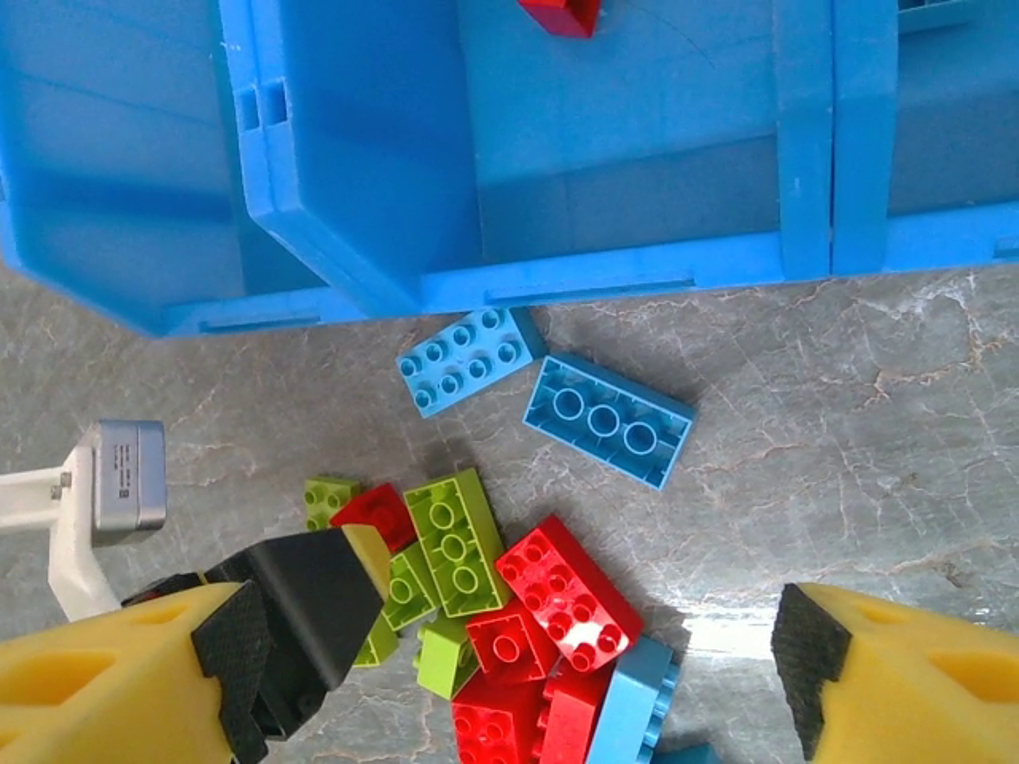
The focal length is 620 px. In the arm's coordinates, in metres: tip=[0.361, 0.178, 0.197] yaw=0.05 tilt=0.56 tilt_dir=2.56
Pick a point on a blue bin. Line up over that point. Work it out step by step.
Blue bin: at (639, 191)
Going straight down, the gripper lands at: (715, 409)
Gap right in the picture ≈ -0.032 m
Gap up in the picture ≈ 0.088 m
Picture right, in the arm's axes = (cos(yaw), sin(yaw)) = (cos(0.05), sin(0.05)) = (0.999, 0.050)
Picture up, in the arm's axes = (-sin(yaw), cos(yaw)) = (-0.050, 0.999)
Move = gap right × picture right + gap up × picture up = -0.032 × (0.999, 0.050) + 0.088 × (-0.050, 0.999) = (-0.036, 0.086) m
Target = tip + move = (0.361, 0.178) + (-0.036, 0.086) = (0.325, 0.264) m
Distance to move = √((-0.036)² + 0.086²) = 0.093 m
Lined up before moving (within 0.02 m)? 0.093 ≥ 0.02, so no
